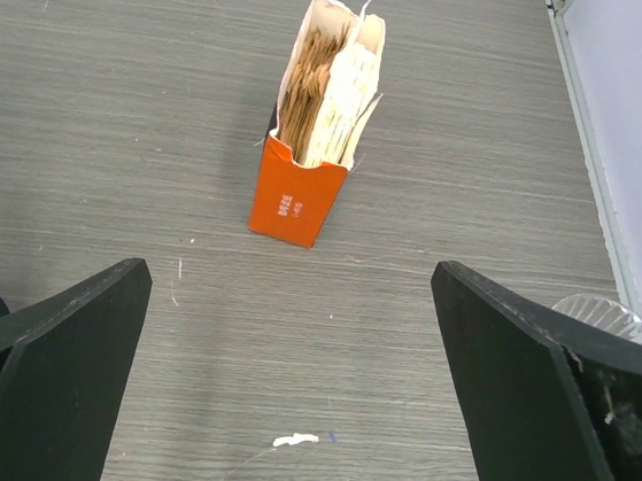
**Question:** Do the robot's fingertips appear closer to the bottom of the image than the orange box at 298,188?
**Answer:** Yes.

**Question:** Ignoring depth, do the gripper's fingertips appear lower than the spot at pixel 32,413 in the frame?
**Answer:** No.

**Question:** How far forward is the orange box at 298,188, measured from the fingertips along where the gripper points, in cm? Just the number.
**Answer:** 13.6

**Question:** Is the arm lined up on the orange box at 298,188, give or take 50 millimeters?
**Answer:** No.

